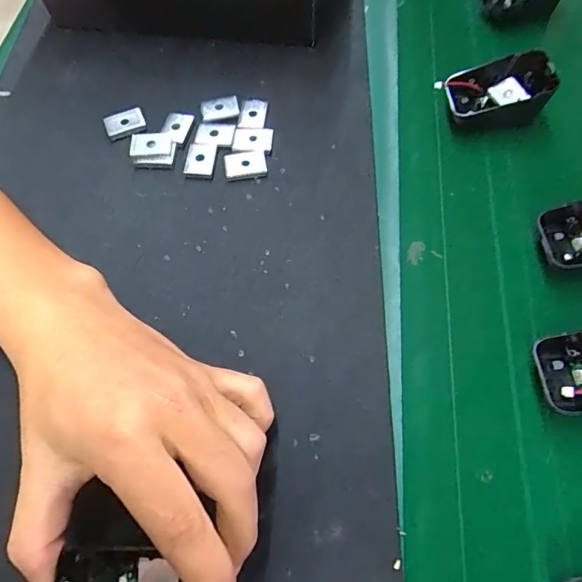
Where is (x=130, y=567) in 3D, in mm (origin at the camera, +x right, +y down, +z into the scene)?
(-72, 123, 195)

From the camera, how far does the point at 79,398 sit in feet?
0.576

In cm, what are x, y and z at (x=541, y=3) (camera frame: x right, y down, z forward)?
(21.5, -24.6, 37.6)

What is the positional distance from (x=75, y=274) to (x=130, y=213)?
82 mm

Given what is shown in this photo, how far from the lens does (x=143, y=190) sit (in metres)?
0.305

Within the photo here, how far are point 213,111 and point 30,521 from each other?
27.7cm

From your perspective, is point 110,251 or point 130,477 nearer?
point 130,477

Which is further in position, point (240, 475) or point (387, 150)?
point (387, 150)

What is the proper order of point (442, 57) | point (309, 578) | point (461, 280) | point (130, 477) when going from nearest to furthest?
point (130, 477) < point (309, 578) < point (461, 280) < point (442, 57)

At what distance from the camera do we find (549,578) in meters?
0.211

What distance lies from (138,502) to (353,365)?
131 mm

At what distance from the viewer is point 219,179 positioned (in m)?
0.308

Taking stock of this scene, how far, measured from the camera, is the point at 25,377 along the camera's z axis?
0.198 meters

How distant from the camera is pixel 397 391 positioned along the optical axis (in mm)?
243

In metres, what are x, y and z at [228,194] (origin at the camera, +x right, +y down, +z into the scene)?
(-0.043, -0.067, 0.303)

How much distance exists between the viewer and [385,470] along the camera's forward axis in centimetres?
22.4

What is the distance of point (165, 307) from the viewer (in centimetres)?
26.6

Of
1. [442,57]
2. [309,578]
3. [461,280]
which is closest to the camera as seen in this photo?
[309,578]

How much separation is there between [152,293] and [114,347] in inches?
2.98

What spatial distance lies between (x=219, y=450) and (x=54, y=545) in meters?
0.079

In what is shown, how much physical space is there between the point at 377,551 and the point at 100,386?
0.148 m

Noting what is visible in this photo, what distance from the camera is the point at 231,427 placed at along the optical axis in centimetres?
19.4

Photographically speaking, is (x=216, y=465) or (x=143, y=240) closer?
(x=216, y=465)
